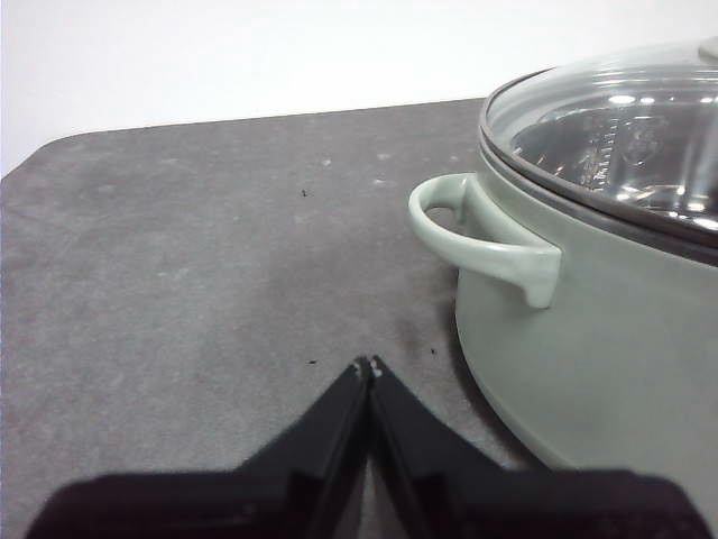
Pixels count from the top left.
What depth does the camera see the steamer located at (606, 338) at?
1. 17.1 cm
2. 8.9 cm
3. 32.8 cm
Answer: 1. 17.1 cm
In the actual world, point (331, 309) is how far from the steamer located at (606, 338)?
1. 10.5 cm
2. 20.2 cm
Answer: 2. 20.2 cm
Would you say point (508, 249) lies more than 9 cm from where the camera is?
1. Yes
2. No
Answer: 1. Yes
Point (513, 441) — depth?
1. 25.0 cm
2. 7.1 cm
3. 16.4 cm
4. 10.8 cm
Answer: 1. 25.0 cm
